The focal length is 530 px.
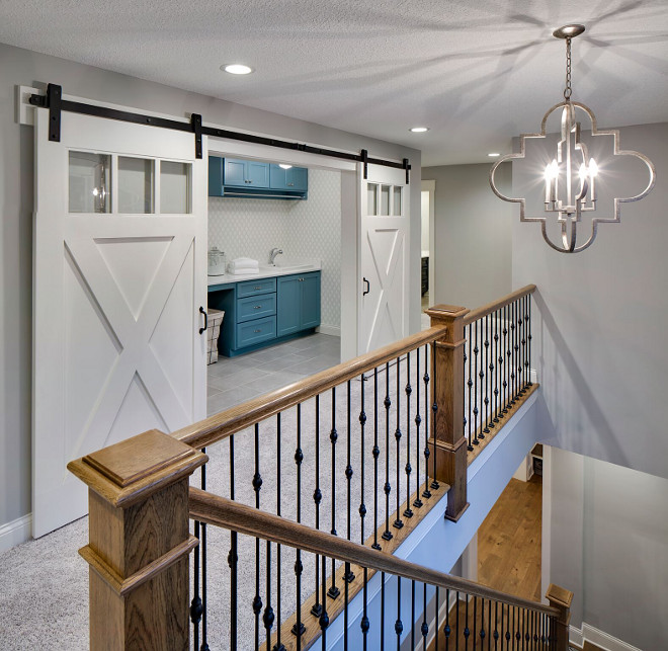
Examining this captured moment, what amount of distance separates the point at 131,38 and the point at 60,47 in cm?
36

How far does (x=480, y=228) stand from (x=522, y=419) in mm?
3324

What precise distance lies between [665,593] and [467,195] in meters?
4.96

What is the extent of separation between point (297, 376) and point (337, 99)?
265cm

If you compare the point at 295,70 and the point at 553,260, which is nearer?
the point at 295,70

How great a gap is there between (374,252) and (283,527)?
3771mm

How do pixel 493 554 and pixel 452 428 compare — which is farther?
pixel 493 554

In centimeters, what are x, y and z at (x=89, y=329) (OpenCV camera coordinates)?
(-123, 2, 268)

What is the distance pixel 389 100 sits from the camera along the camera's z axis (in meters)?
3.42

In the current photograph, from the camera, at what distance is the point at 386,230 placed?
5.02 meters

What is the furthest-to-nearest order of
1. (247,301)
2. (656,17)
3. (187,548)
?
(247,301) > (656,17) > (187,548)

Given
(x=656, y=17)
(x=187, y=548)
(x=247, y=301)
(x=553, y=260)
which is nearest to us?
(x=187, y=548)

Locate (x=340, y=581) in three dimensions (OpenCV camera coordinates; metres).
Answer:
(0.03, 1.01, 2.10)

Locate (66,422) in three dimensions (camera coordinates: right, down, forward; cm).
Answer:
(-131, 48, 261)

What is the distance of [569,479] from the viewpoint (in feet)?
19.5

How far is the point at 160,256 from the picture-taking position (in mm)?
2990

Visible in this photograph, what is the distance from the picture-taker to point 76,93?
259 centimetres

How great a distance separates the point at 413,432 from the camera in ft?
12.1

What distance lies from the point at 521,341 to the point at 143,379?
3144 mm

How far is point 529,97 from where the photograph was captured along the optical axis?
132 inches

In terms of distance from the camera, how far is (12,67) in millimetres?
2350

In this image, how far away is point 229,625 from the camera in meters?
2.01

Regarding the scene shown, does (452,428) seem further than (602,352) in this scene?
No
